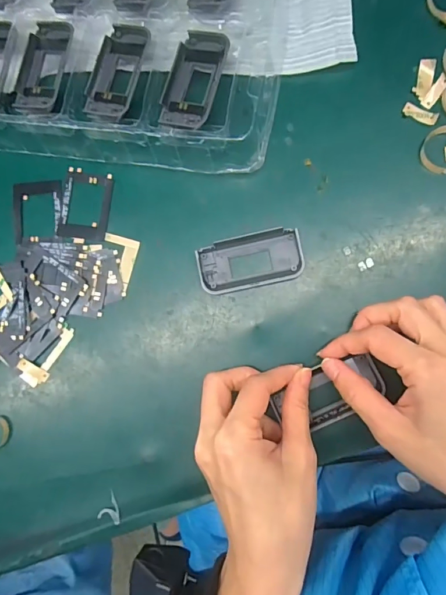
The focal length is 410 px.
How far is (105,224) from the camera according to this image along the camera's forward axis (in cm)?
31.8

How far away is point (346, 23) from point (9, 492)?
1.436ft

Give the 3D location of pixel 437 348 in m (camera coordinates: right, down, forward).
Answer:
(0.129, 0.031, 0.245)

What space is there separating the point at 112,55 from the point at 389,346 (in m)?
0.291

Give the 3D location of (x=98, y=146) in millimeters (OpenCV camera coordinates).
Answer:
(-96, -117, 313)

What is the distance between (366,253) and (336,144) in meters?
0.083

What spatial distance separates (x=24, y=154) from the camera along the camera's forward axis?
325mm

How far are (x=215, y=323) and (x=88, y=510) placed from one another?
16.7 cm

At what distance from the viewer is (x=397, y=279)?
292 millimetres

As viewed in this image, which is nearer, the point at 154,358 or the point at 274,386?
the point at 274,386

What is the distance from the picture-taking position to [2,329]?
0.320 metres

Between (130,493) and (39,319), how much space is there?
0.149 m

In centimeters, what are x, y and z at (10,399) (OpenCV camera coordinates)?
(-16.6, 8.0, 31.8)

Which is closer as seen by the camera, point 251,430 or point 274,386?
point 251,430

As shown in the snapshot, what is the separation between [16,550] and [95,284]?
214 millimetres

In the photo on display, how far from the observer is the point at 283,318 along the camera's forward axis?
299mm

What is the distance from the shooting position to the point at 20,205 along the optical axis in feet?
1.070

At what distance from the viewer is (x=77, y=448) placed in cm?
30.6

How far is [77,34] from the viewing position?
0.312 metres

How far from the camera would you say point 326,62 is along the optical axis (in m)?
0.298

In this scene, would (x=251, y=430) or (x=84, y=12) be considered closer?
(x=251, y=430)
